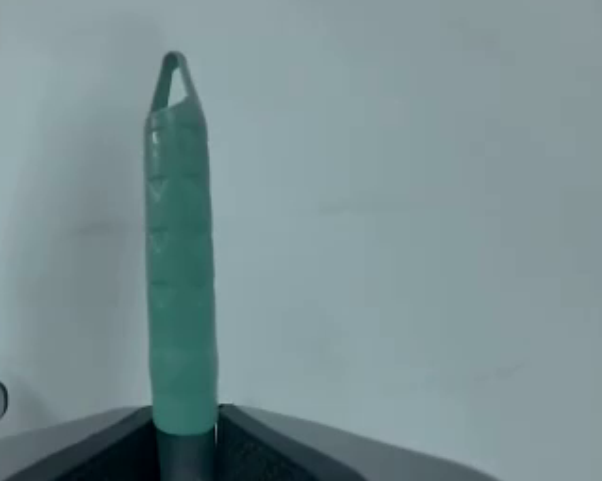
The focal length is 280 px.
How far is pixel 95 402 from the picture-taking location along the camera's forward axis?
257 mm

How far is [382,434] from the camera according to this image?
0.286 m

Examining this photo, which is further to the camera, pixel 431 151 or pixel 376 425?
pixel 431 151

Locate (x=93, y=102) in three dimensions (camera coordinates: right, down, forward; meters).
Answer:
(-0.262, -0.199, 0.300)

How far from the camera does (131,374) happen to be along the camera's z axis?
10.58 inches

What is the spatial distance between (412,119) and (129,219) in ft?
1.129

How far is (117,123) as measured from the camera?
0.300 m

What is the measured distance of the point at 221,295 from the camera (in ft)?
0.950

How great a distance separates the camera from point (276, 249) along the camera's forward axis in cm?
30.0

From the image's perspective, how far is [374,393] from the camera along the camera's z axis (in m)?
0.291

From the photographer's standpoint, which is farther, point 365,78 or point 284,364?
point 365,78

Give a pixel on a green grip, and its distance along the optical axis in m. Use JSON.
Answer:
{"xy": [182, 268], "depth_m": 0.078}

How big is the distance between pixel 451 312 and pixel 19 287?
1.804 ft

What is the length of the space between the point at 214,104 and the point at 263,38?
110 millimetres

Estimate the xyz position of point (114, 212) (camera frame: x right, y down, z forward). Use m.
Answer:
(-0.216, -0.039, 0.288)

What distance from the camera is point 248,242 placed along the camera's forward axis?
29.8cm

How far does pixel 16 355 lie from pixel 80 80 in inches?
16.81

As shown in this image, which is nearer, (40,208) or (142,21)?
(40,208)
